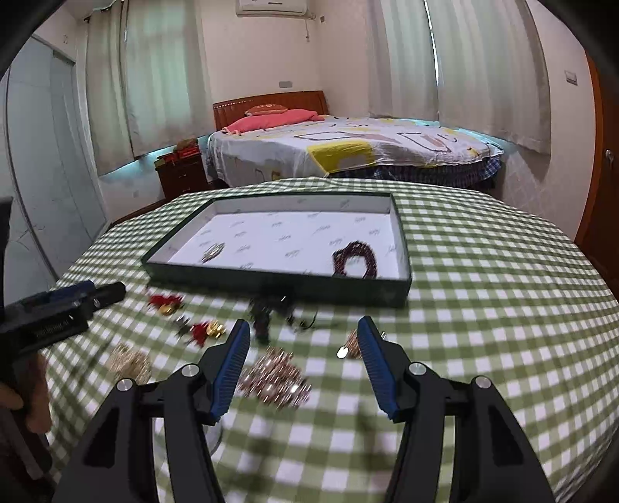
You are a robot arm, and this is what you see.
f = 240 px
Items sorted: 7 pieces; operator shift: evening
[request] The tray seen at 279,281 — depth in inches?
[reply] 9
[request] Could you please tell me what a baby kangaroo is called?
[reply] A baby kangaroo is called a joey.
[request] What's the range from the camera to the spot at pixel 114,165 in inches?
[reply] 66
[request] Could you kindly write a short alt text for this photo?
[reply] Grippers reach over a checked tablecloth scattered with small trinkets in a bedroom.
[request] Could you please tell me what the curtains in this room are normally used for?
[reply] They are normally used to cover windows, blocking light and giving privacy.
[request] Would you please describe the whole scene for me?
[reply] A table with a green and white checked cloth holds a shallow dark-rimmed tray with a white base and several small decorative items. Black gripper jaws with blue tips reach in from the bottom, and another gripper is visible at the left. Behind the table is a bedroom with a bed, pale curtains and a small dark wooden cabinet.
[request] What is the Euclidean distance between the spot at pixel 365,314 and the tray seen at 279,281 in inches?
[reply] 3
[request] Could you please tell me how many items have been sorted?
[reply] 7 pieces
